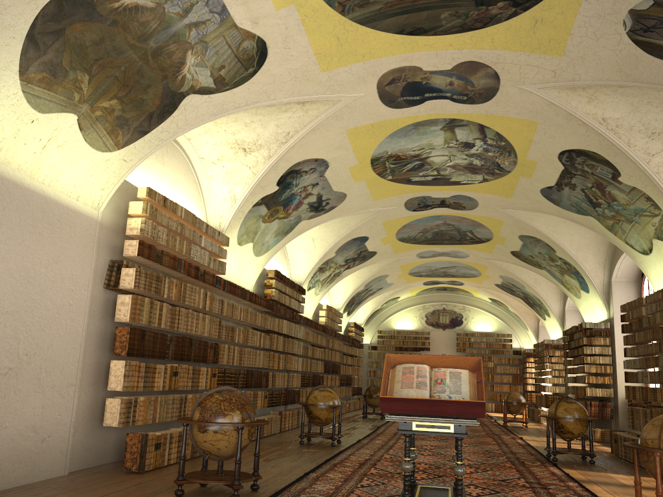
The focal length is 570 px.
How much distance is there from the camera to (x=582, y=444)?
13511mm

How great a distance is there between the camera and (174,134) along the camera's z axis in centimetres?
1023

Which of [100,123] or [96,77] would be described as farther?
[100,123]

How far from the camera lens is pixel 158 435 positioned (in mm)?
9584

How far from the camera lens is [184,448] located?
7678 millimetres

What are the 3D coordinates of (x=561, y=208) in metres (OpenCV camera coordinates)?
(6.57, -1.48, 16.39)

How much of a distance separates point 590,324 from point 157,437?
15.1 metres

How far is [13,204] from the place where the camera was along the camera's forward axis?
25.2 ft

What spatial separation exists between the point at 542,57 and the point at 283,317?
11748 mm

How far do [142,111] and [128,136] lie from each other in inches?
18.6

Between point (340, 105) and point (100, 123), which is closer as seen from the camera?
point (100, 123)

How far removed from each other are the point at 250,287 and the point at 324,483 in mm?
8806

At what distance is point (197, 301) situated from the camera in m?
12.0

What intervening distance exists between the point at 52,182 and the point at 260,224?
7346 millimetres

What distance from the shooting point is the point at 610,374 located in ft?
62.8

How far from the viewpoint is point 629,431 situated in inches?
698

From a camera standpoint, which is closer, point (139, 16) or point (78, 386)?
point (139, 16)

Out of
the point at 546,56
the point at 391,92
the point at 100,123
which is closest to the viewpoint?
the point at 100,123

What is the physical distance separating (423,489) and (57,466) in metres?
5.39

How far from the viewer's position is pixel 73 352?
8939mm

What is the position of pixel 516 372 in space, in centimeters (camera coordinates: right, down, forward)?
(1137, 692, 3532)

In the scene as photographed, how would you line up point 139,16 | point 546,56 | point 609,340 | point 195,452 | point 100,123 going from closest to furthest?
point 139,16, point 100,123, point 546,56, point 195,452, point 609,340

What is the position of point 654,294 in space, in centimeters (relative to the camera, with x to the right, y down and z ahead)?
(727, 78, 1293)
